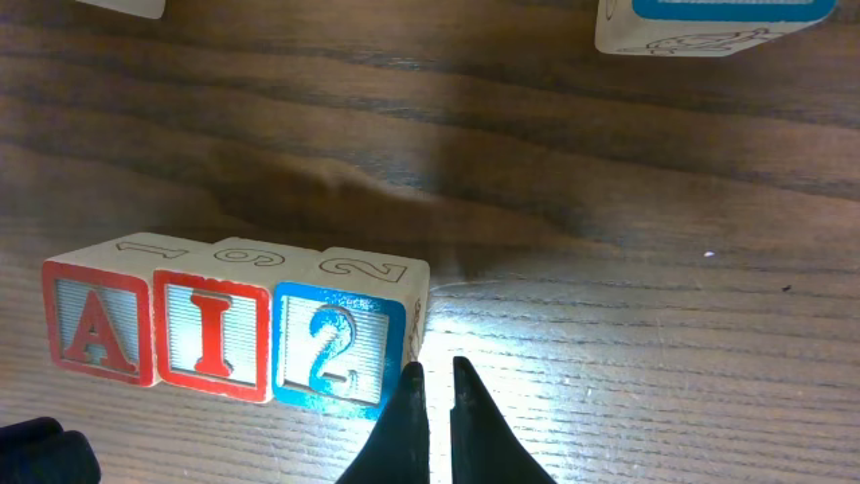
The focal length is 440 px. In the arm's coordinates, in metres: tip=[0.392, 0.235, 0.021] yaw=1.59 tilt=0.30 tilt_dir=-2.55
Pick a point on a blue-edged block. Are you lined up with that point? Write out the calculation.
Blue-edged block: pixel (368, 358)
Going straight down, the gripper lands at: (442, 347)
Offset right in the picture ≈ -0.012 m
Offset up in the picture ≈ 0.010 m (measured in the arm's xy plane; from this camera angle, the point appears below the landing spot)
Picture right, in the arm's axes = (cos(yaw), sin(yaw)) = (cos(1.59), sin(1.59)) = (-0.019, 1.000)
Picture up, in the arm's axes = (-sin(yaw), cos(yaw)) = (-1.000, -0.019)
Move = offset right * picture right + offset up * picture up = -0.012 * (-0.019, 1.000) + 0.010 * (-1.000, -0.019) = (-0.010, -0.012) m
Goal = tip + move = (0.392, 0.235) + (-0.010, -0.012) = (0.382, 0.223) m
Distance to move = sqrt((-0.010)^2 + (-0.012)^2) = 0.016 m
Lined up (within 0.02 m)? 0.016 < 0.02, so yes
